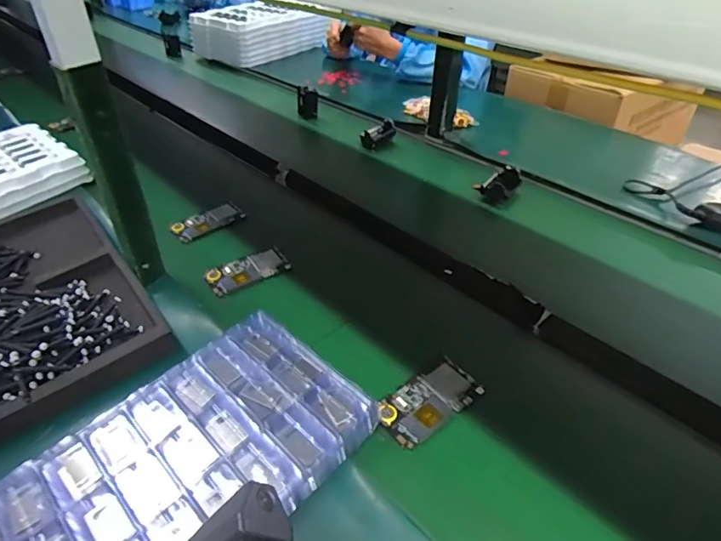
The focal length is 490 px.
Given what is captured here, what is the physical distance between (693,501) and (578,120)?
38.75 inches

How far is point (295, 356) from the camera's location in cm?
56.4

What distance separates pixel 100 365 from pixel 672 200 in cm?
93.5

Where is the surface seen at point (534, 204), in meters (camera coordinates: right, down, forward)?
(0.307, -0.117, 0.894)

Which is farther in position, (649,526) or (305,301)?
(305,301)

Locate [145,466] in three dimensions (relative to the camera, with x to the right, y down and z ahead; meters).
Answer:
(-0.214, 0.195, 0.473)

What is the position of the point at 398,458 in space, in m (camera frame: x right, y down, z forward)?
(0.038, 0.192, 0.503)

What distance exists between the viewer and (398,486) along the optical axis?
482 mm

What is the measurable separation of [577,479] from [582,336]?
0.173 meters

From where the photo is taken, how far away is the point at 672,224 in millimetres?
871

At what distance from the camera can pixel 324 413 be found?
0.514 meters

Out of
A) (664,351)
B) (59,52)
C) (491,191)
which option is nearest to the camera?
(59,52)

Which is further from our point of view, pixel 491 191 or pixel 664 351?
pixel 491 191

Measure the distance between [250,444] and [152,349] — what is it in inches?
7.31

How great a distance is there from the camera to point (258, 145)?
1.195m

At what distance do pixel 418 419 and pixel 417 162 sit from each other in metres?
0.667

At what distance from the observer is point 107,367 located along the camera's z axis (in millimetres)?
551

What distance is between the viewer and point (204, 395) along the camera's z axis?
20.88 inches

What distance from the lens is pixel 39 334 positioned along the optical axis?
559mm

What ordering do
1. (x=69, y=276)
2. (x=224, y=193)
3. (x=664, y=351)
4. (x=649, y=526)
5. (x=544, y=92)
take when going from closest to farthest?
(x=649, y=526), (x=69, y=276), (x=664, y=351), (x=224, y=193), (x=544, y=92)

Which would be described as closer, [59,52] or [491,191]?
[59,52]

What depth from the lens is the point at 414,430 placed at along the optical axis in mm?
531

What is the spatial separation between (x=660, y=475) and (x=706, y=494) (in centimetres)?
4.2
